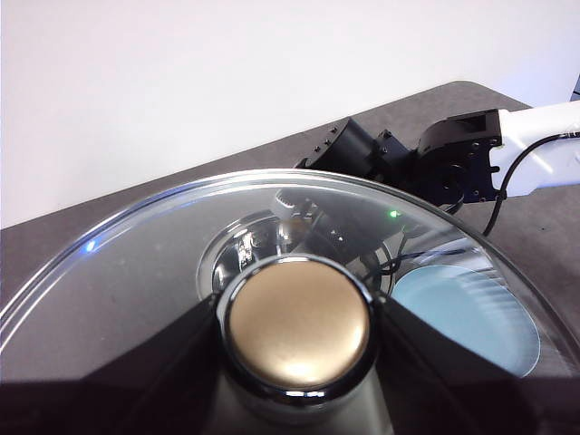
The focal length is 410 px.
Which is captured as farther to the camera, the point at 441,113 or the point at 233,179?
the point at 441,113

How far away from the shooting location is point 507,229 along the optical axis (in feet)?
2.36

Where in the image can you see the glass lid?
[137, 273]

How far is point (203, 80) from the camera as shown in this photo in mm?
829

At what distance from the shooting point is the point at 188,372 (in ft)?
0.31

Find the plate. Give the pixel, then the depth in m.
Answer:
(462, 309), 0.174 m

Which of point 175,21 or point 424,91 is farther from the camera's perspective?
point 424,91

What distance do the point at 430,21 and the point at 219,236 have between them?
3.415 ft

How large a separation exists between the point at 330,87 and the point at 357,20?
15.5cm

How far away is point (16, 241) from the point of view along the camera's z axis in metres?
0.78

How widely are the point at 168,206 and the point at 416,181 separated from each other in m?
0.28

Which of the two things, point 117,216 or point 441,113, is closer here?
point 117,216

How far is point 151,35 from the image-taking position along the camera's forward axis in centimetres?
73.1

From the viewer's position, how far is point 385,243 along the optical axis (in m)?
0.19

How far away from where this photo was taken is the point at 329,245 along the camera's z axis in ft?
0.65

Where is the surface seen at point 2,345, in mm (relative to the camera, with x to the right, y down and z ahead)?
(-105, 46, 147)

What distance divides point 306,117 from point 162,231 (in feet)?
2.87

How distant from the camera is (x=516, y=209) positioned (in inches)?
29.71

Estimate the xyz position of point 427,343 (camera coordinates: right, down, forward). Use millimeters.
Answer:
(29, 28, 93)
